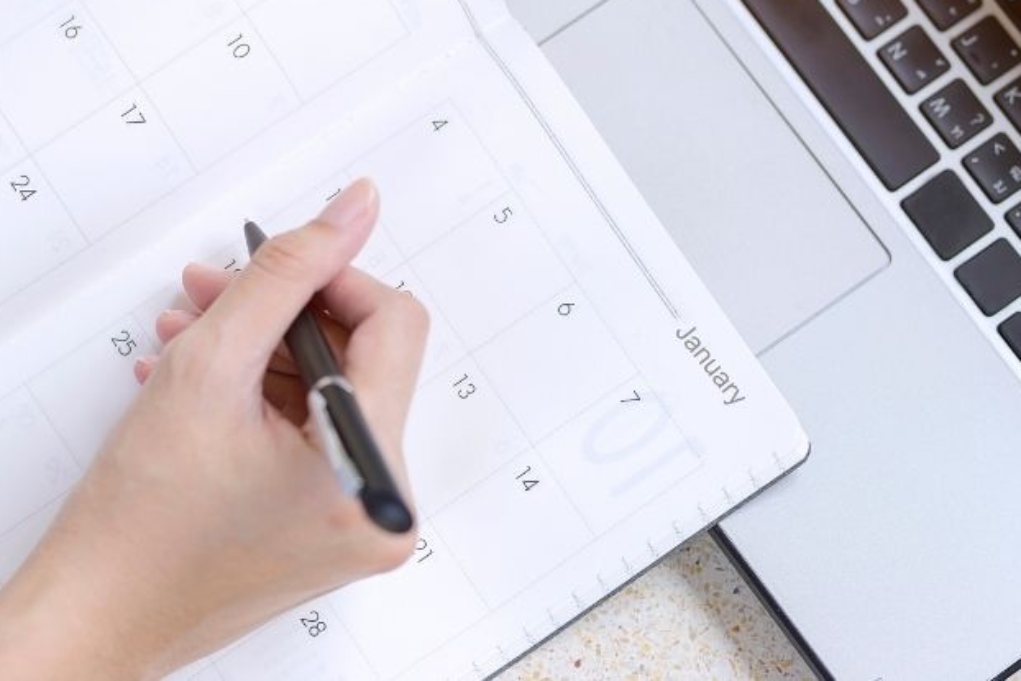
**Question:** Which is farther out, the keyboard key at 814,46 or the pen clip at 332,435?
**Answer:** The keyboard key.

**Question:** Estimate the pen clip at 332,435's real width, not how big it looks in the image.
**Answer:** 0.4 cm.

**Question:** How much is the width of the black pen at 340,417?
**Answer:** 1.2 cm.

